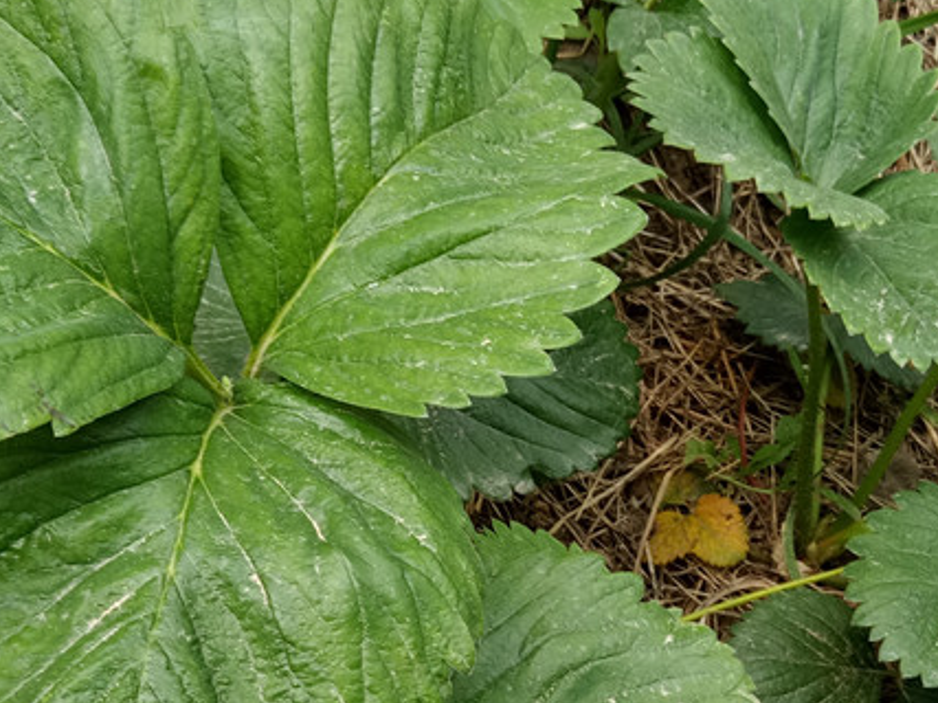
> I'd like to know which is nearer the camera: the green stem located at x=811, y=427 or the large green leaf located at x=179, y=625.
Should be the large green leaf.
